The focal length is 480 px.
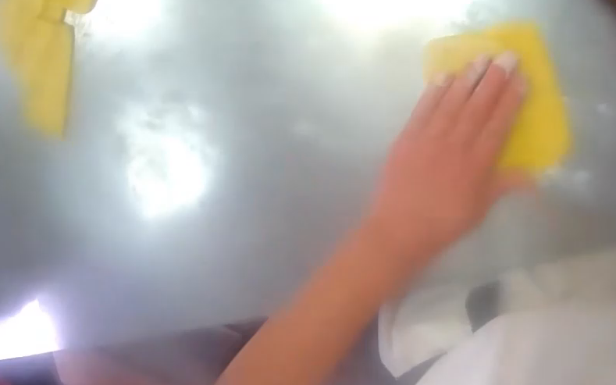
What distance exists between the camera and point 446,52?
0.364 meters

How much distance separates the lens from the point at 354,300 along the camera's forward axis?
1.159 feet

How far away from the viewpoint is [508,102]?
13.82 inches

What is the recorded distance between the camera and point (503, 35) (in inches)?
13.88
